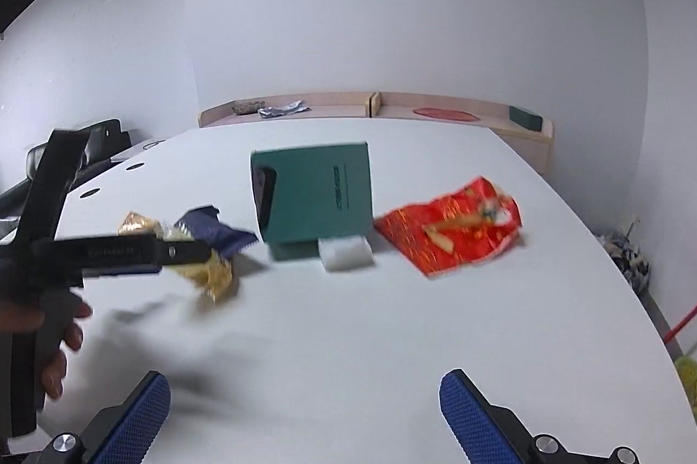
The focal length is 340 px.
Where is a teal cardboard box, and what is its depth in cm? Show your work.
Pixel: (312, 193)
Edge pixels: (254, 199), (370, 187)
Size in the image = sqrt((370 - 254)^2 + (199 - 187)^2) = 117 px
Physical size ≈ 12.0 cm
Distance = focal length * physical size / size in the image = 340 * 12.0 / 117 = 34.9 cm
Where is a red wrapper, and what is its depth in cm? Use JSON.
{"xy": [469, 225], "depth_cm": 37.2}
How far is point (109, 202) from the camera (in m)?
0.620
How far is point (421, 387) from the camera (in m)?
0.215
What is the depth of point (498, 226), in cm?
35.3
